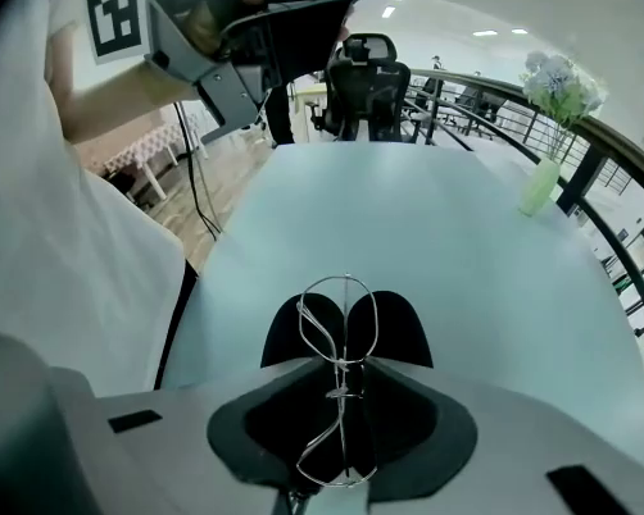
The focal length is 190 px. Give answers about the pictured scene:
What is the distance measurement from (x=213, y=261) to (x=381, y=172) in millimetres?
347

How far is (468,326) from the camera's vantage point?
168mm

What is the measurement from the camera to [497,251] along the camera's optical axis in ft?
0.72

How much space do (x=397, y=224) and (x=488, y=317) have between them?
175 mm

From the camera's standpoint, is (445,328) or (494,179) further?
(494,179)

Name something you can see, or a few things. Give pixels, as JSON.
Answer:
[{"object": "black office chair", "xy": [370, 68]}]

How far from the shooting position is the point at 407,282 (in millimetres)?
212

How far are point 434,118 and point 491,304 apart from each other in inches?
68.18

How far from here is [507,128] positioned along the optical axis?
82.72 inches

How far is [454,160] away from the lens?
40.1 cm

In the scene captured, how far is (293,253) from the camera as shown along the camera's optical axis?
25.9 centimetres

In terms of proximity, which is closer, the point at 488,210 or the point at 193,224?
the point at 488,210

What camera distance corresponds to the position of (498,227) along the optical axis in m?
0.25

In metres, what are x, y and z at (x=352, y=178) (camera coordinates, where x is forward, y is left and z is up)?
(0.360, -0.056, 0.155)

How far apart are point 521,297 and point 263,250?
35.7 centimetres

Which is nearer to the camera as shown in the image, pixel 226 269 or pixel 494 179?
pixel 226 269

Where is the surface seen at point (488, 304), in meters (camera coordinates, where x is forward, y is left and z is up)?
(0.177, -0.196, -0.056)

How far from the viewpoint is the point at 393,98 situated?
2.916ft
